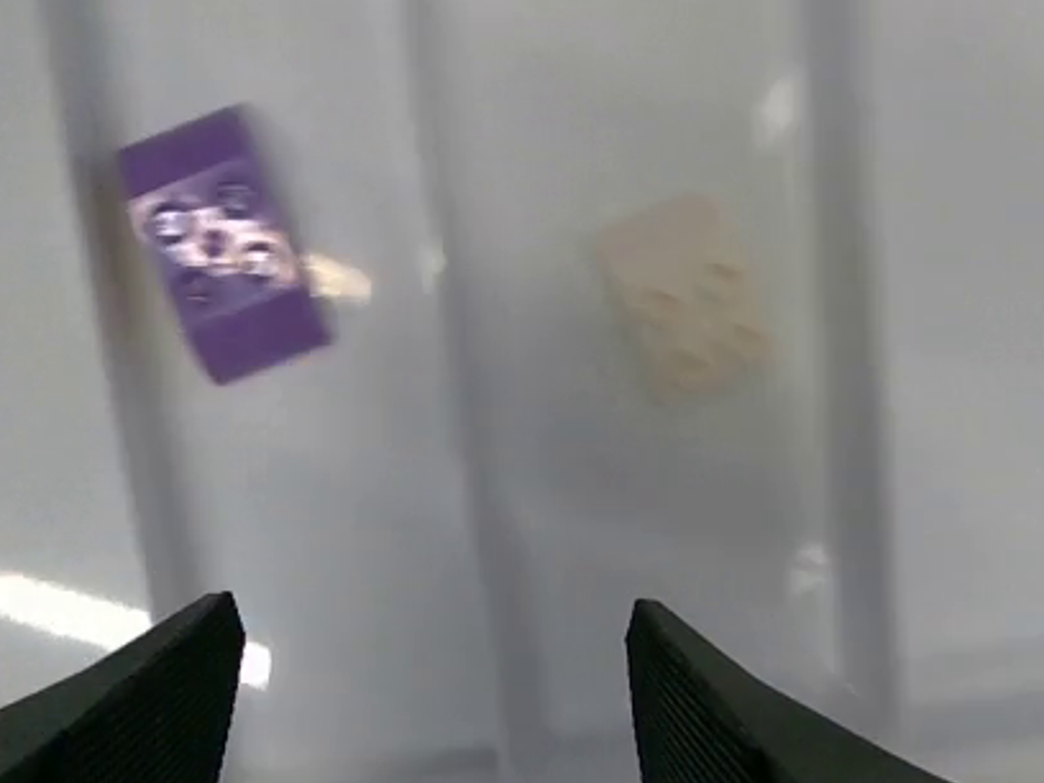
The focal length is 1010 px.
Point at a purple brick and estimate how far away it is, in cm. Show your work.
Pixel: (223, 244)
Edges: (172, 132), (275, 363)
Size in pixels = √((275 − 172)² + (363 − 132)²) = 253 px
Actual size ≈ 6.0 cm
Depth = focal length × actual size ÷ size in pixels = 1010 × 6.0 ÷ 253 = 24.0 cm
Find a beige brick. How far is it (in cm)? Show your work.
Pixel: (684, 295)
Edges: (646, 209), (721, 391)
Size in pixels = √((721 − 646)² + (391 − 209)²) = 197 px
Actual size ≈ 5.0 cm
Depth = focal length × actual size ÷ size in pixels = 1010 × 5.0 ÷ 197 = 25.6 cm
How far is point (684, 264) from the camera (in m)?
0.245
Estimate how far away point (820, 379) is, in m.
0.266
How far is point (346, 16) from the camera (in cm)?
24.3
